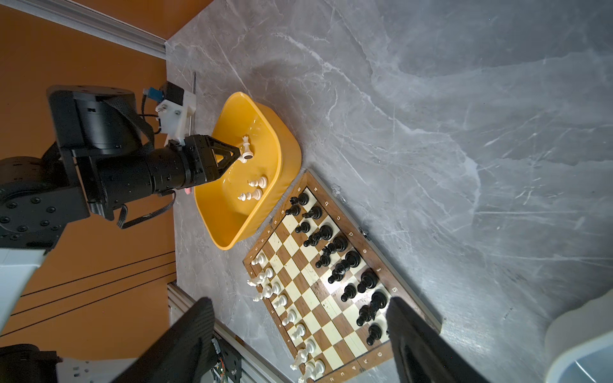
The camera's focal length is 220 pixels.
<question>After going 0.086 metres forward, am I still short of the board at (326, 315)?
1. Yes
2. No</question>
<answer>1.</answer>
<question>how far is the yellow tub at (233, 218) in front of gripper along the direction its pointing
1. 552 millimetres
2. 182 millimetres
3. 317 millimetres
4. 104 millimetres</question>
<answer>3.</answer>
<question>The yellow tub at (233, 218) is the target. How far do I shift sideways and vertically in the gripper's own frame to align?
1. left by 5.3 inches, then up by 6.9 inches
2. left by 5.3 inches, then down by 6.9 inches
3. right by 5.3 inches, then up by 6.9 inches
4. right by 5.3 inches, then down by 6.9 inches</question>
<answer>2.</answer>
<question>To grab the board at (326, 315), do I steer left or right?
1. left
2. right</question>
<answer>2.</answer>
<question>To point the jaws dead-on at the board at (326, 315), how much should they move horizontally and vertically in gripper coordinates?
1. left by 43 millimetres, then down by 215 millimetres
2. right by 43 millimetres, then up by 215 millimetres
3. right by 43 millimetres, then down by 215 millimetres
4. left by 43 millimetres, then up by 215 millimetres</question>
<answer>3.</answer>
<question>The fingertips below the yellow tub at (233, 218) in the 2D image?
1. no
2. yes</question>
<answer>2.</answer>
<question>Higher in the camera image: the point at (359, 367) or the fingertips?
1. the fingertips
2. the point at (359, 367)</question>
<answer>1.</answer>
